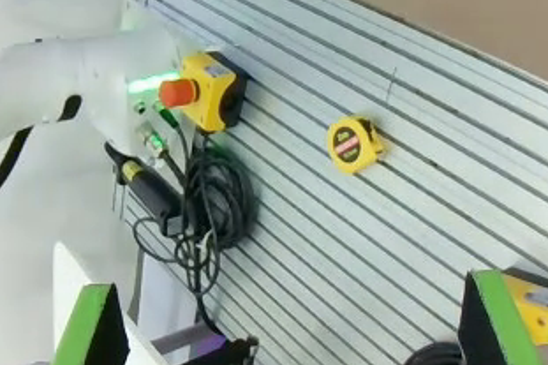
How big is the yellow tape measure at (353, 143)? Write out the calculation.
Physical size ≈ 5.7 cm
Edges: (340, 120), (367, 166)
Size in pixels = √((367 − 340)² + (166 − 120)²) = 53 px
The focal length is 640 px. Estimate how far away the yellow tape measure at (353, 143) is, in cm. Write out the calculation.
Distance from the camera = focal length × physical size / size in pixels = 640 × 5.7 / 53 = 68.8 cm
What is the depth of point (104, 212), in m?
2.414
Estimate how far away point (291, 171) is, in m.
0.792
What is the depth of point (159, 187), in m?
0.978
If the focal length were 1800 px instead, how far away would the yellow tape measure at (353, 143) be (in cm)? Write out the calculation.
Distance from the camera = focal length × physical size / size in pixels = 1800 × 5.7 / 53 = 193.6 cm
